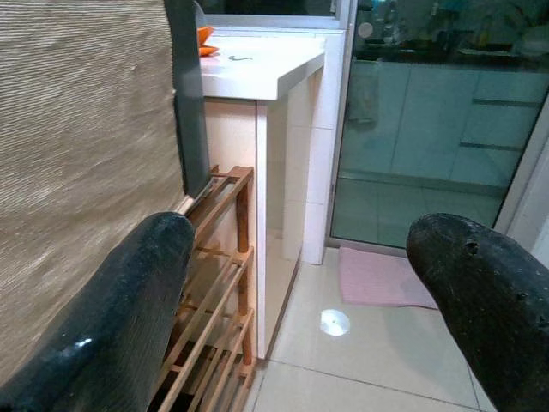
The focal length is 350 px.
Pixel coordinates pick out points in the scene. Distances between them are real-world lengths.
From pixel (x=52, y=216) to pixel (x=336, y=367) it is 34.0 inches.
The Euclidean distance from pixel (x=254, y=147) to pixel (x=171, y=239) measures 21.6 inches.
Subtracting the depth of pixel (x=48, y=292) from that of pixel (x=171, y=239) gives -6.1 inches.
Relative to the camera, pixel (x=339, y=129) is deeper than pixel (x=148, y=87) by 30.1 inches.
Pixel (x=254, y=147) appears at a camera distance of 24.5 inches.
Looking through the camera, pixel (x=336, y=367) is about 36.0 inches away.
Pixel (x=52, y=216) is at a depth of 9.4 inches.
